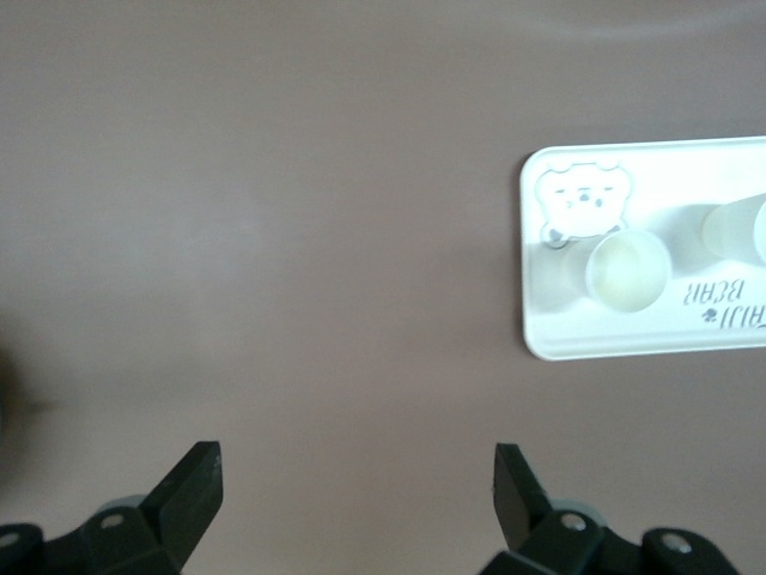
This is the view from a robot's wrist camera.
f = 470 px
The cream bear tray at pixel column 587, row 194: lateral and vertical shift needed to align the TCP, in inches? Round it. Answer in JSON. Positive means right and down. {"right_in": 9, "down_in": -5}
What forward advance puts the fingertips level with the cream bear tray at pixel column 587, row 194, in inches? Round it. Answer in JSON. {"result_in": 13}
